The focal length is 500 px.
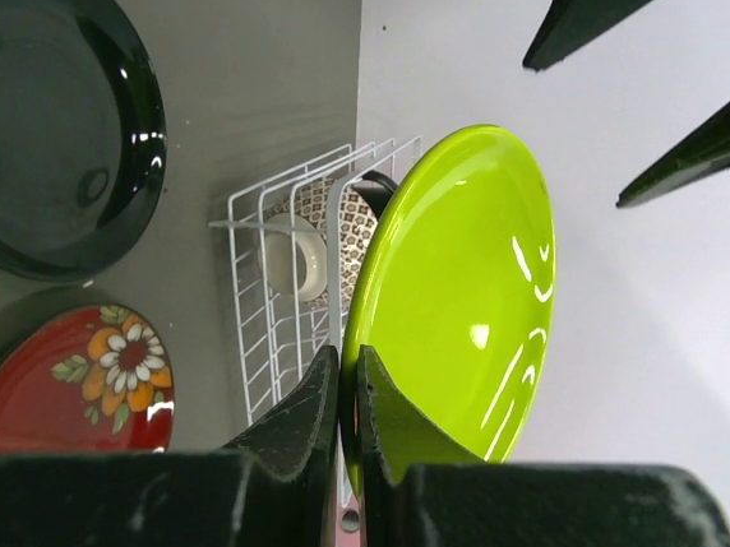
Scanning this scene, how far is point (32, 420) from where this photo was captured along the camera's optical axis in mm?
247

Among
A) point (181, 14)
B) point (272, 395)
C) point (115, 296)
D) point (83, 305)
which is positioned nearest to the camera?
point (83, 305)

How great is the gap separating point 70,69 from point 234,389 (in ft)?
1.019

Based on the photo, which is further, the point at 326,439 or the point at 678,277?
the point at 678,277

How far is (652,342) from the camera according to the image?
0.781 meters

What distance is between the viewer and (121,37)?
0.886ft

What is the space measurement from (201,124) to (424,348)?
11.04 inches

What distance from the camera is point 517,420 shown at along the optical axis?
23.2 centimetres

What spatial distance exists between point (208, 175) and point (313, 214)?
9.0 centimetres

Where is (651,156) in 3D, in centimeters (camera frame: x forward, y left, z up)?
(72.5, -41.6, 17.0)

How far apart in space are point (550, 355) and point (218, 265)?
0.603 meters

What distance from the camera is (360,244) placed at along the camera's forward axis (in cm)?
39.8

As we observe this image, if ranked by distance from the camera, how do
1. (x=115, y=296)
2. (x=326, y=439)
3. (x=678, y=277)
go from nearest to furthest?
(x=326, y=439)
(x=115, y=296)
(x=678, y=277)

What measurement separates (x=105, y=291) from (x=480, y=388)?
0.225 metres

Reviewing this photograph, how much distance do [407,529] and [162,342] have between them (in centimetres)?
36.0

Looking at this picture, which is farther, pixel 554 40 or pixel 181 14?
pixel 181 14

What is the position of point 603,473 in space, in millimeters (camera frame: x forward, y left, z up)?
(33, -16, -13)

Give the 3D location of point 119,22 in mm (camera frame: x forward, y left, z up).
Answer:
(266, 131, 134)

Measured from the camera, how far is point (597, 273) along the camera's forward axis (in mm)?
778

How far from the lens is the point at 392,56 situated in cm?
77.8

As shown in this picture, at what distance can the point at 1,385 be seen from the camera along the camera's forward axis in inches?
8.73

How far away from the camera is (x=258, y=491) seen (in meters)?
0.034

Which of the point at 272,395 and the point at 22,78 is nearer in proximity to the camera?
the point at 22,78
